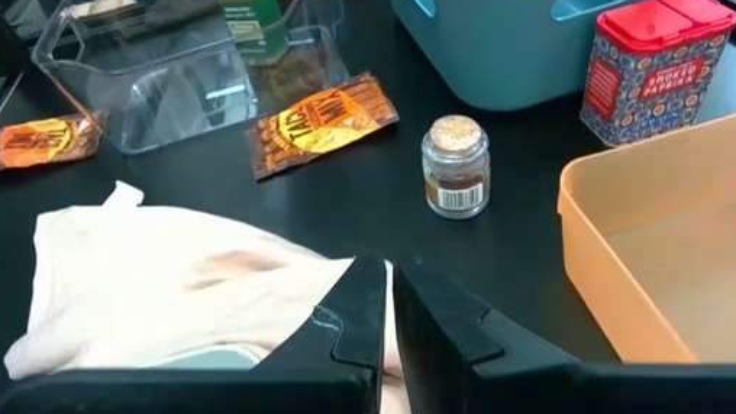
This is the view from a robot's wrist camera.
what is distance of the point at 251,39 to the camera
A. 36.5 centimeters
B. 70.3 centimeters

A

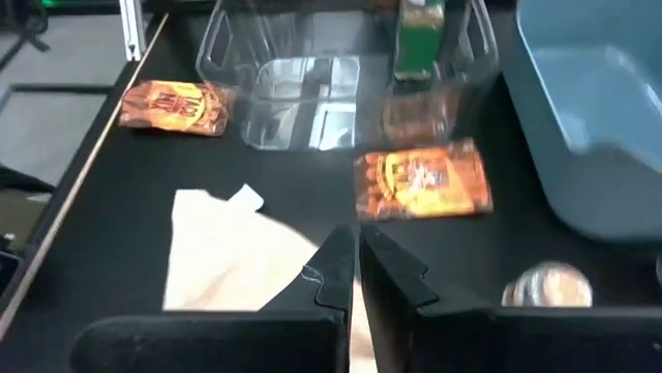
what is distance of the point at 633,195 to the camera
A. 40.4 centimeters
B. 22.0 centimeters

B

